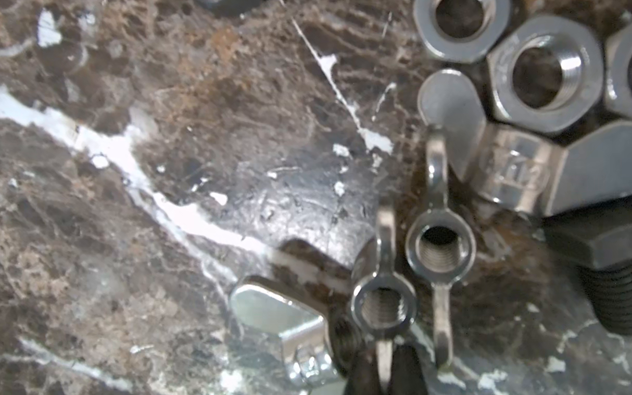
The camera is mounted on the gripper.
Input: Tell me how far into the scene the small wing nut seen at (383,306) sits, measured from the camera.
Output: ~9.1 centimeters
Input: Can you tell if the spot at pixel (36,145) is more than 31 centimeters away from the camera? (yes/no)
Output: no
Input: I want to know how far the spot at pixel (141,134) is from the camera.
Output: ~12.2 centimeters
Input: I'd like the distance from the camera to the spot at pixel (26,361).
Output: ~16.3 centimeters
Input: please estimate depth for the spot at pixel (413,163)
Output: ~9.5 centimeters
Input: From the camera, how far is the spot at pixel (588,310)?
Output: ~8.8 centimeters
